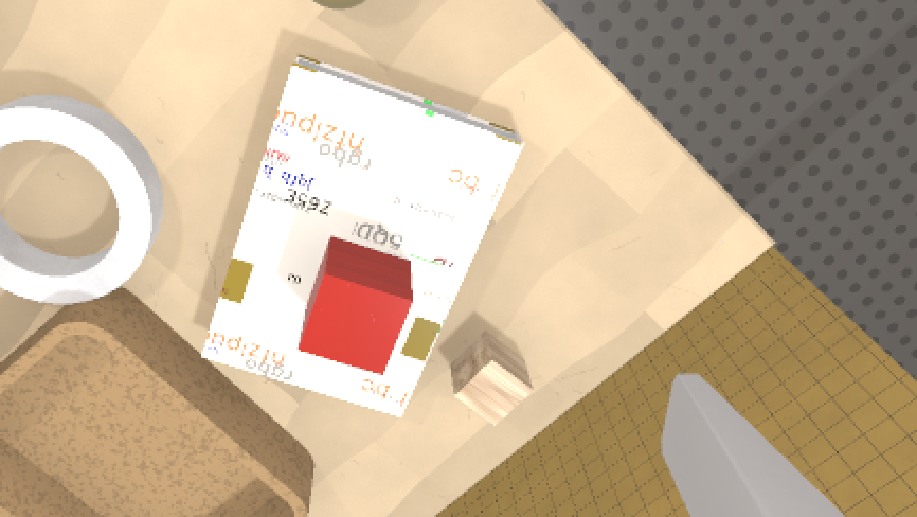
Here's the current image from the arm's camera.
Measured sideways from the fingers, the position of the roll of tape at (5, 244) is 19.1 centimeters left.
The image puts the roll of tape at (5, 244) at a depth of 42.8 centimeters.
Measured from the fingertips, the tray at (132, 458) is 42.3 centimeters away.
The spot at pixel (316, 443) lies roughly 39.3 centimeters from the fingertips.
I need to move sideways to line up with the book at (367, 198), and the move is 0.5 centimeters right.
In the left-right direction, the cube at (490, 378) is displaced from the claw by 7.2 centimeters right.
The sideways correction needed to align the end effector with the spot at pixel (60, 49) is 15.0 centimeters left.
